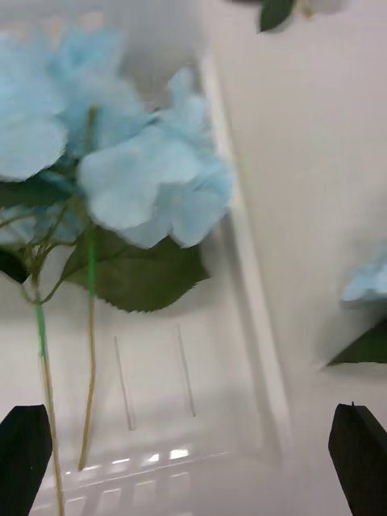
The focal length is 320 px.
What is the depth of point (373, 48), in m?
0.311
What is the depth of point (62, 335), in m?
0.257
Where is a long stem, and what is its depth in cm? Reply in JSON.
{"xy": [88, 423], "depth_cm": 24.9}
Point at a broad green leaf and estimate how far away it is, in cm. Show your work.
Pixel: (270, 14)
Edge pixels: (260, 15), (289, 15)
Span in the image = 289 − 260 = 29 px
Actual span ≈ 2.8 cm
Depth = focal length × actual span / span in the image = 320 × 2.8 / 29 = 30.9 cm
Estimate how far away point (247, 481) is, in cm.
25.7
